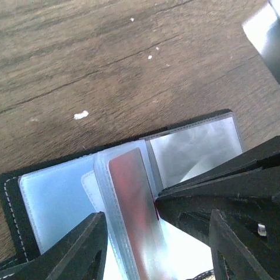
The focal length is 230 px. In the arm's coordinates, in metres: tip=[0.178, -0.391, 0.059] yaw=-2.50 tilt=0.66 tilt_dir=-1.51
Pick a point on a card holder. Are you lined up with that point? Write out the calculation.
Card holder: at (9, 193)
Spot straight below the gripper: (138, 212)
Offset right in the image ≈ -0.063 m
Offset up in the image ≈ 0.011 m
Image right, in the arm's axes = (cos(yaw), sin(yaw)) = (cos(-2.50), sin(-2.50)) = (-0.801, -0.598)
Image up, in the arm's axes = (-sin(yaw), cos(yaw)) = (0.598, -0.801)
Move = offset right × image right + offset up × image up = -0.063 × (-0.801, -0.598) + 0.011 × (0.598, -0.801) = (0.057, 0.029) m
Target = tip + move = (0.178, -0.391) + (0.057, 0.029) = (0.235, -0.362) m
Distance to move = √(0.057² + 0.029²) = 0.064 m
Lined up (within 0.02 m)? 0.064 ≥ 0.02, so no
